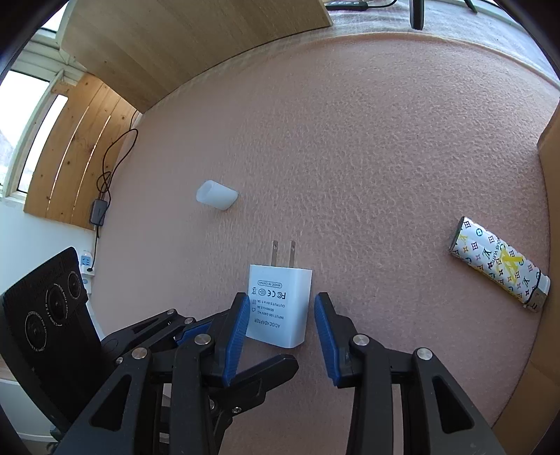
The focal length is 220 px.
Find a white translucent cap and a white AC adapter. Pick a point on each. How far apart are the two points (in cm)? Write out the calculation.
White translucent cap: at (217, 195), depth ≈ 16.3 cm
White AC adapter: at (280, 304), depth ≈ 11.8 cm
Difference in the image plane ≈ 8.8 cm
Depth difference = 16.3 - 11.8 = 4.5 cm
Distance = √(difference in the image plane² + depth difference²) = √(8.8² + 4.5²) = 9.9 cm
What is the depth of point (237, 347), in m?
0.085
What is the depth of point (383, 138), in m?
0.123
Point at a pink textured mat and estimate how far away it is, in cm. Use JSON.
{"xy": [350, 158], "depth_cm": 13.3}
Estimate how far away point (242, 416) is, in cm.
14.1
